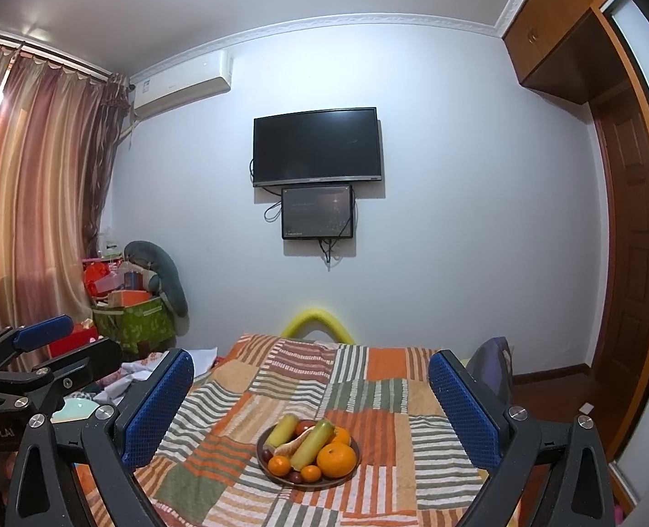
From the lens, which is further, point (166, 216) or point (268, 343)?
point (166, 216)

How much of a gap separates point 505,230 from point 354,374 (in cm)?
129.4

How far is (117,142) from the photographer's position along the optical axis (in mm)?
1715

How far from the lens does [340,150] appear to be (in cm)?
145.2

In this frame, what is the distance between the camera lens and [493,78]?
1.309m

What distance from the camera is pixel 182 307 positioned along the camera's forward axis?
1.679 metres

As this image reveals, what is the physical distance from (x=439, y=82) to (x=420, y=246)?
1051mm

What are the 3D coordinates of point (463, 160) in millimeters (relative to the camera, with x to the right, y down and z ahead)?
(812, -603, 1419)

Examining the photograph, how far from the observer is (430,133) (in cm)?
143.5

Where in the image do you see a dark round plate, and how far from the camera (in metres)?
(263, 465), 0.382 metres

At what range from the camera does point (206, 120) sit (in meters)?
1.632

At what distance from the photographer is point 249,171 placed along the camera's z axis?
1617 millimetres

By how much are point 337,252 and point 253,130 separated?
925mm

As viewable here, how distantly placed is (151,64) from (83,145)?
2.903 ft

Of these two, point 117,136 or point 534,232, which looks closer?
point 534,232

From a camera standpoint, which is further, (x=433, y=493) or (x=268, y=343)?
(x=268, y=343)

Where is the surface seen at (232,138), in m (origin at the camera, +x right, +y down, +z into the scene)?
(-0.580, -0.807, 1.616)

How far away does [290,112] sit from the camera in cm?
154.4
